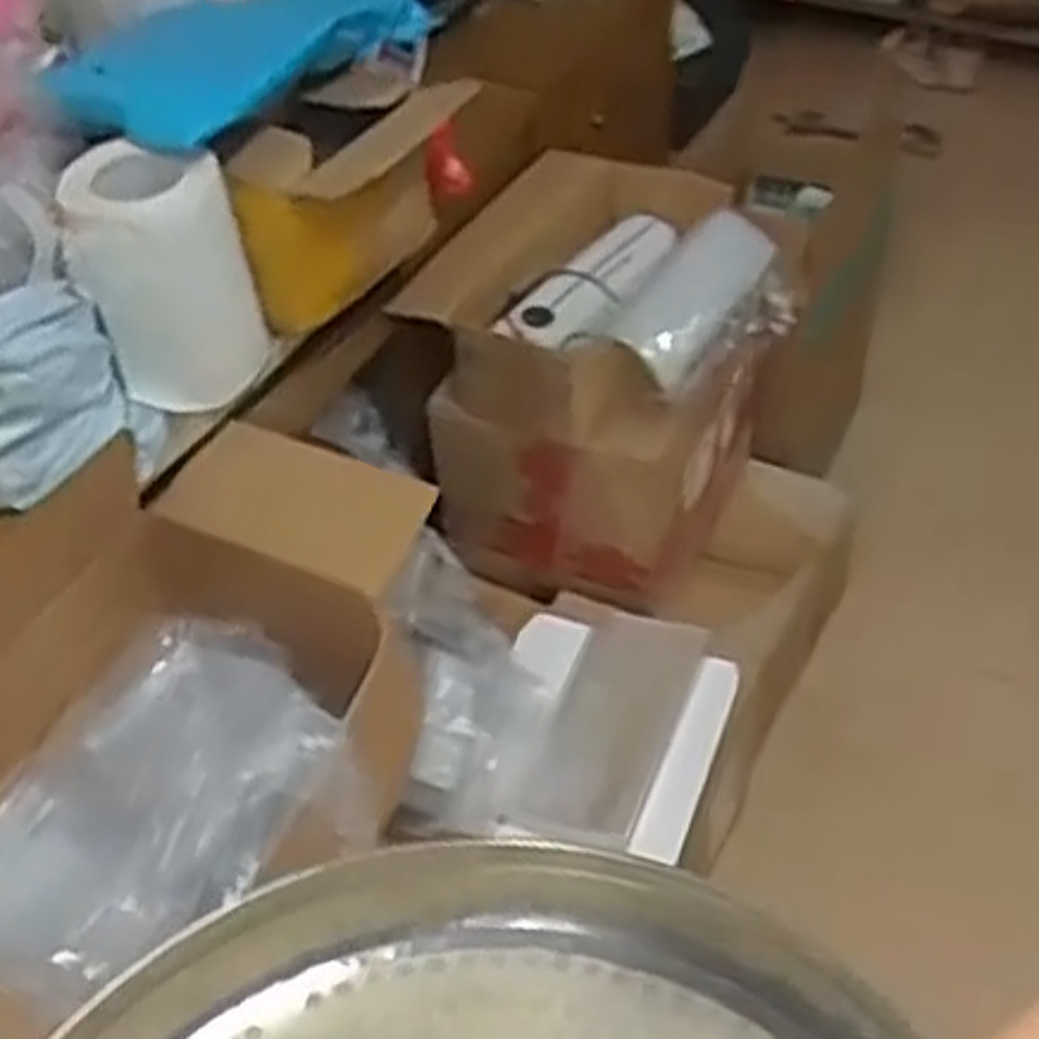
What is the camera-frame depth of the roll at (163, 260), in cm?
127.1
